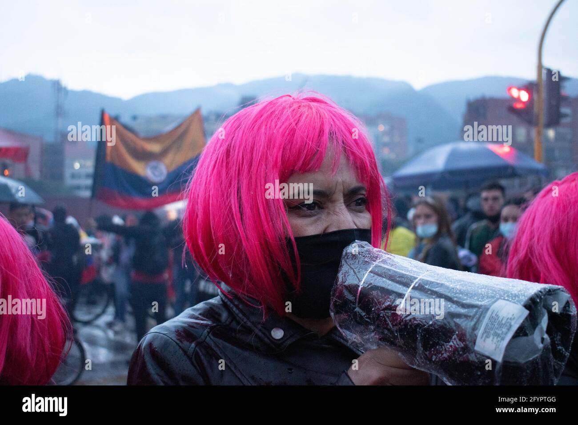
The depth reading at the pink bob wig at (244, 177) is 108.2 centimeters.
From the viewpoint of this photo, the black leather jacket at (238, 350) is 109.3 centimeters away.
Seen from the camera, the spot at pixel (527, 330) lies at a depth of 85.3 centimeters.
